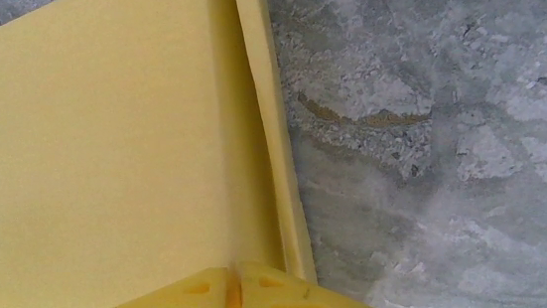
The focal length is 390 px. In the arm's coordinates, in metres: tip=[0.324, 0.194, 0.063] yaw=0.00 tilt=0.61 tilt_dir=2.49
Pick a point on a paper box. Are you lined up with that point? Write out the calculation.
Paper box: pixel (80, 177)
Where the gripper would land if it went straight down: (269, 255)
Offset right in the picture ~ -0.058 m
Offset up in the picture ~ 0.022 m
Picture right, in the arm's axes = (cos(yaw), sin(yaw)) = (cos(0.00), sin(0.00)) = (1.000, 0.000)
Picture up, in the arm's axes = (-sin(yaw), cos(yaw)) = (0.000, 1.000)
Move = offset right * picture right + offset up * picture up = -0.058 * (1.000, 0.000) + 0.022 * (0.000, 1.000) = (-0.058, 0.022) m
Target = tip + move = (0.324, 0.194) + (-0.058, 0.022) = (0.266, 0.216) m
Distance to move = sqrt((-0.058)**2 + 0.022**2) = 0.062 m
Lined up (within 0.02 m)? 0.062 >= 0.02, so no
